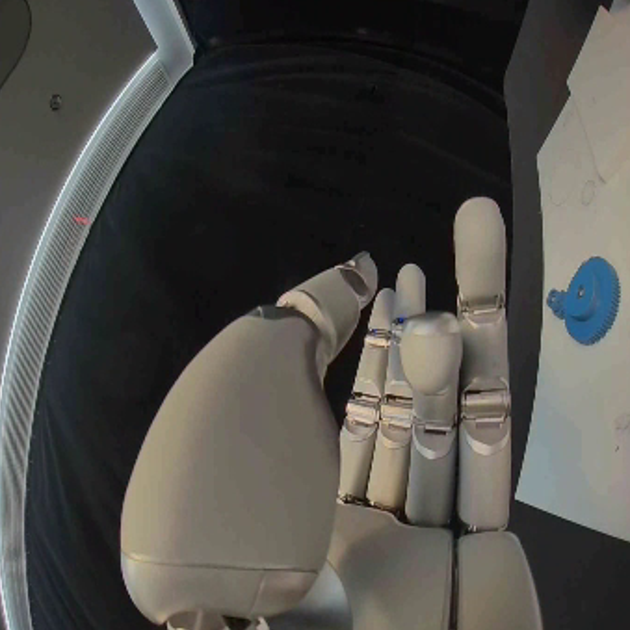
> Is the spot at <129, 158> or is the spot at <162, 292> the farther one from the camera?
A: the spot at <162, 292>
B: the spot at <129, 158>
B
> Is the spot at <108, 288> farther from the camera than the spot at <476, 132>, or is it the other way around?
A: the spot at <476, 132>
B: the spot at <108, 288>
B
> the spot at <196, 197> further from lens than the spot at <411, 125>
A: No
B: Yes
B
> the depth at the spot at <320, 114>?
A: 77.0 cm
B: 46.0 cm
A
